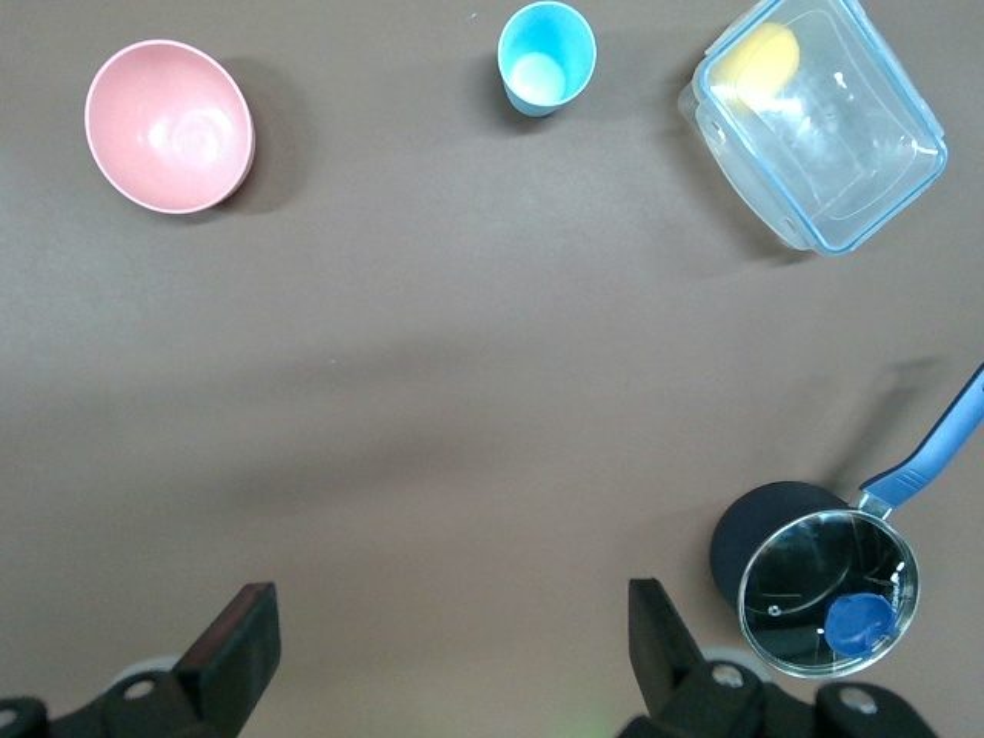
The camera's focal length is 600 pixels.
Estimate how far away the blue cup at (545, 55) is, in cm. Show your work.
True size ≈ 8.9 cm
Endpoints: (503, 77), (593, 32)
Size in pixels = √((593 - 503)² + (77 - 32)²) = 101 px
Distance = focal length · true size / size in pixels = 600 · 8.9 / 101 = 52.9 cm
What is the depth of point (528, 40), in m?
0.52
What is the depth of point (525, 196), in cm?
55.6
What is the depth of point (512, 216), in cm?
56.0
